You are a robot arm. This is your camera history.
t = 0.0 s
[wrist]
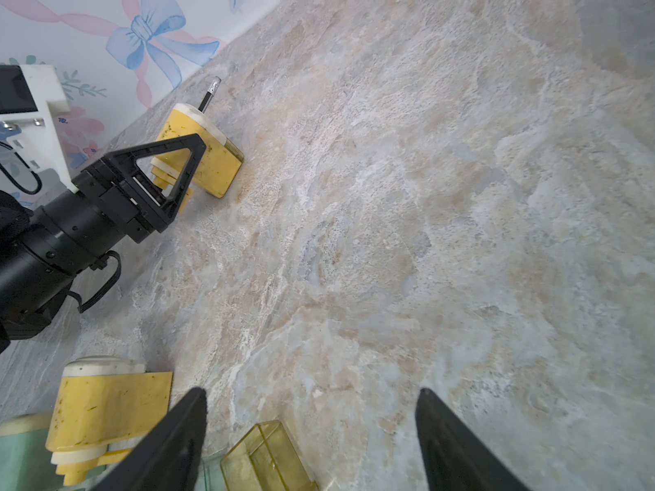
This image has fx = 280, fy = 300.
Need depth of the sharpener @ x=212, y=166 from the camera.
The depth is 31 cm.

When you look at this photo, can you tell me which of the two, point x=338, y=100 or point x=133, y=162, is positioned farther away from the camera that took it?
The more distant is point x=338, y=100.

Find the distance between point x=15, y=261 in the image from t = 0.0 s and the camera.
21 cm, roughly.

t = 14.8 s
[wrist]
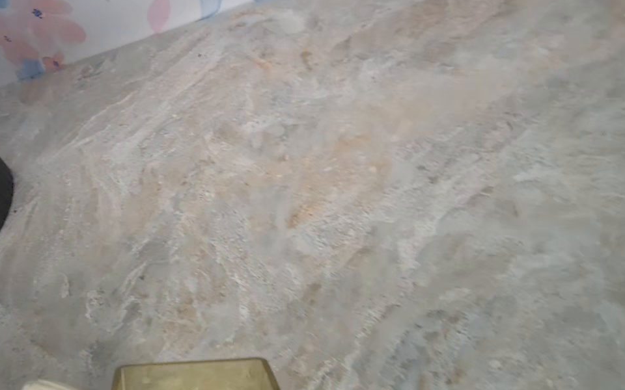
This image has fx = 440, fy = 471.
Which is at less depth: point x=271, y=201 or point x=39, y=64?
It looks like point x=271, y=201 is nearer.

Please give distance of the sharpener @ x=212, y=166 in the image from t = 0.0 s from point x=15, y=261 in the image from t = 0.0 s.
That's roughly 18 cm.

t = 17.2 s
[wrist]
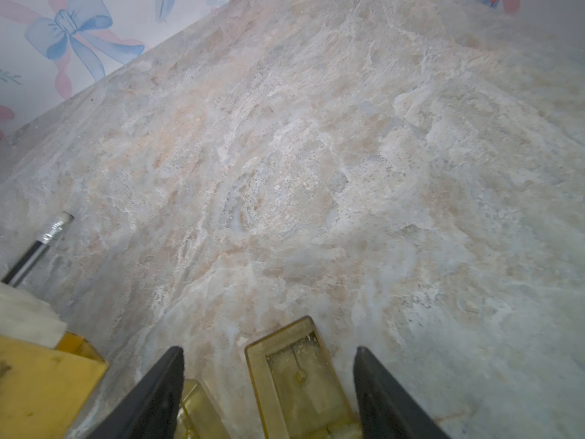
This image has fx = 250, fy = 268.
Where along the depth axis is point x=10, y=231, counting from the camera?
Estimated at 29 cm.

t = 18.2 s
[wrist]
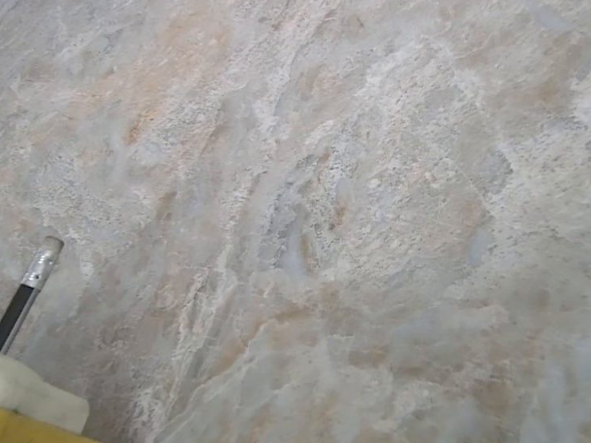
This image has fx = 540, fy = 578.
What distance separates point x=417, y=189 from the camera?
I'd estimate 24 cm.

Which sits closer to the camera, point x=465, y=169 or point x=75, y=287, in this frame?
point x=465, y=169

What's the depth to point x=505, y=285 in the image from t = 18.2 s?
The depth is 20 cm.

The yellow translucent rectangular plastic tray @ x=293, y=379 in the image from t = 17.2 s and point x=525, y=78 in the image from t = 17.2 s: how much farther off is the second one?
7 cm, approximately.

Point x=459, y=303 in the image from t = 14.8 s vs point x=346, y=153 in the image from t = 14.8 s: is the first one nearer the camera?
yes

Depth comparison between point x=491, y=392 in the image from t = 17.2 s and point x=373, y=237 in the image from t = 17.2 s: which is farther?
The farther one is point x=373, y=237 in the image from t = 17.2 s.

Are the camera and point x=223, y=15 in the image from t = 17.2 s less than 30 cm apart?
no

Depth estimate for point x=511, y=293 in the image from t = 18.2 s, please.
Close to 20 cm.

